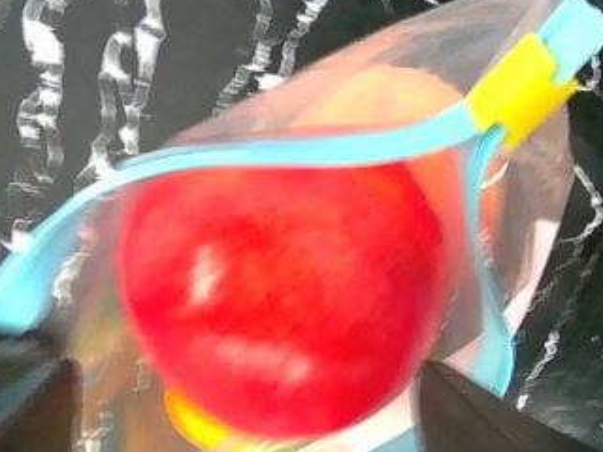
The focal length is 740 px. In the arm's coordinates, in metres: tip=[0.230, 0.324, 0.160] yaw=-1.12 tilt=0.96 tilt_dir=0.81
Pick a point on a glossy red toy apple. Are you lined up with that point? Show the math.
Glossy red toy apple: pixel (287, 292)
Where the gripper would land if it went straight down: (245, 379)
Error right in the image ≈ 0.009 m
Error up in the image ≈ 0.017 m
Image right, in the arm's axes = (cos(yaw), sin(yaw)) = (cos(-1.12), sin(-1.12)) = (0.436, -0.900)
Image up, in the arm's axes = (-sin(yaw), cos(yaw)) = (0.900, 0.436)
Move = error right × image right + error up × image up = 0.009 × (0.436, -0.900) + 0.017 × (0.900, 0.436) = (0.019, -0.001) m
New position = tip + move = (0.230, 0.324) + (0.019, -0.001) = (0.249, 0.323) m
Distance to move = √(0.019² + (-0.001)²) = 0.019 m
Lined up (within 0.02 m)? 0.019 < 0.02, so yes
